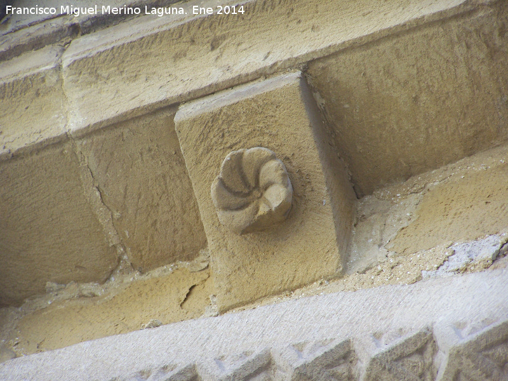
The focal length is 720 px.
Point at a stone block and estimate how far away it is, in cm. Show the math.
Position in the image: (308, 178)
Edges: (247, 85), (289, 289)
Size in the image = √((289 - 247)² + (289 - 85)²) = 208 px
True size ≈ 33.4 cm
Distance from the camera = focal length × true size / size in the image = 720 × 33.4 / 208 = 115.6 cm
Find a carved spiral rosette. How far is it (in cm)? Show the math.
Position in the image: (251, 190)
Edges: (242, 233), (261, 147)
Size in the image = √((261 - 242)² + (233 - 147)²) = 88 px
True size ≈ 13.8 cm
Distance from the camera = focal length × true size / size in the image = 720 × 13.8 / 88 = 112.9 cm
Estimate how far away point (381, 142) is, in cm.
122.6
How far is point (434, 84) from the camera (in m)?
1.177
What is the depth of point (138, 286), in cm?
131.8
